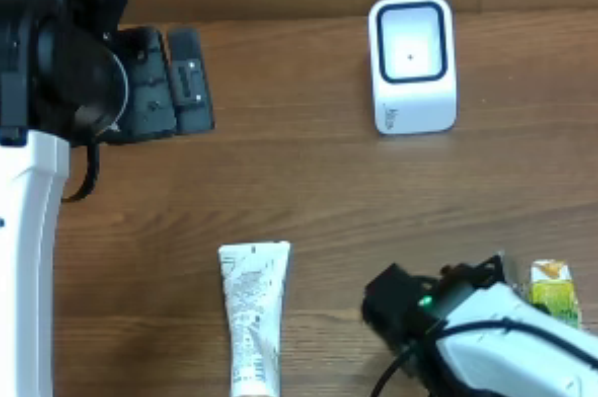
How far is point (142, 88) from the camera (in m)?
0.586
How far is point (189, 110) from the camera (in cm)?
60.8
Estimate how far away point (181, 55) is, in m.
0.609
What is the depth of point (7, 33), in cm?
40.3
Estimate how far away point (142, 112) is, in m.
0.588
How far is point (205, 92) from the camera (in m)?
0.607
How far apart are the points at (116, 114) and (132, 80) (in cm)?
3.9
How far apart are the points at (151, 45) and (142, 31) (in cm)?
1.0
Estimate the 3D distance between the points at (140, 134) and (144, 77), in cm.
3.5
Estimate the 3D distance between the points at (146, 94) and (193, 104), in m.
0.033
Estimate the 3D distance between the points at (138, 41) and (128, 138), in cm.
6.1
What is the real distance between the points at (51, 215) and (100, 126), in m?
0.122
